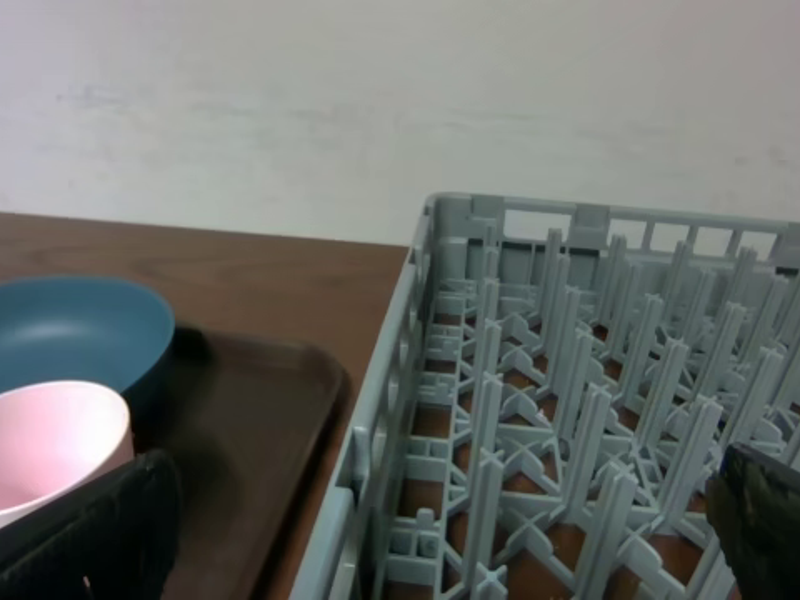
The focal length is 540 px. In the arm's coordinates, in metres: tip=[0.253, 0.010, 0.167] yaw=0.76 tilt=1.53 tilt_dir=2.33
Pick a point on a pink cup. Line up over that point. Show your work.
Pink cup: at (17, 459)
Spot straight below the gripper: below the picture
Error right in the picture ≈ -0.184 m
Error up in the picture ≈ 0.110 m
Picture right, in the arm's axes = (cos(yaw), sin(yaw)) = (cos(0.76), sin(0.76)) = (0.725, 0.689)
Picture up, in the arm's axes = (-sin(yaw), cos(yaw)) = (-0.689, 0.725)
Move = error right × picture right + error up × picture up = -0.184 × (0.725, 0.689) + 0.110 × (-0.689, 0.725) = (-0.209, -0.047) m
Target = tip + move = (0.253, 0.010) + (-0.209, -0.047) = (0.044, -0.037) m
Length of the move = √((-0.209)² + (-0.047)²) = 0.214 m
Lined up before the move (within 0.02 m)? 0.214 ≥ 0.02, so no
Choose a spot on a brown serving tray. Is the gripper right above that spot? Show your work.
Brown serving tray: at (267, 424)
Spot straight below the gripper: below the picture
Error right in the picture ≈ -0.108 m
Error up in the picture ≈ 0.210 m
Picture right, in the arm's axes = (cos(yaw), sin(yaw)) = (cos(0.76), sin(0.76)) = (0.725, 0.689)
Picture up, in the arm's axes = (-sin(yaw), cos(yaw)) = (-0.689, 0.725)
Move = error right × picture right + error up × picture up = -0.108 × (0.725, 0.689) + 0.210 × (-0.689, 0.725) = (-0.223, 0.078) m
Target = tip + move = (0.253, 0.010) + (-0.223, 0.078) = (0.030, 0.088) m
Length of the move = √((-0.223)² + 0.078²) = 0.236 m
Lined up (within 0.02 m)? 0.236 ≥ 0.02, so no
